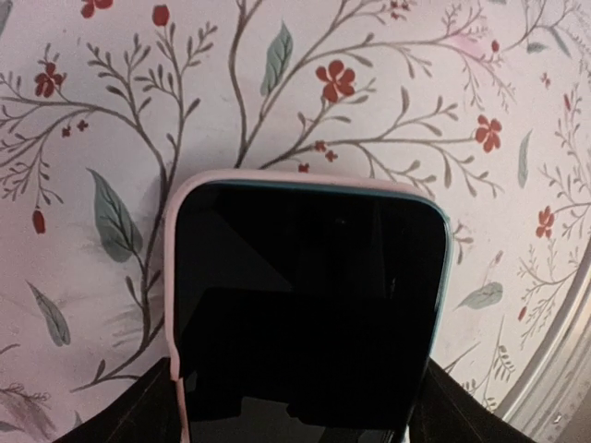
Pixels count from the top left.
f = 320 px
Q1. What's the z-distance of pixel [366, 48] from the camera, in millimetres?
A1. It's about 103 mm away.

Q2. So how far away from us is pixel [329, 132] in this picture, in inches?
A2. Looks like 4.0 in.

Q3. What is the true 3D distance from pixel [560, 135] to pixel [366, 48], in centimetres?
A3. I get 12.8 cm.

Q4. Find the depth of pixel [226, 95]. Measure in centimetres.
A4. Estimated at 9.5 cm.

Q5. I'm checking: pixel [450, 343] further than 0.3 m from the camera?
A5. No

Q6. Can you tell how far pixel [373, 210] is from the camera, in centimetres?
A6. Roughly 7.7 cm.

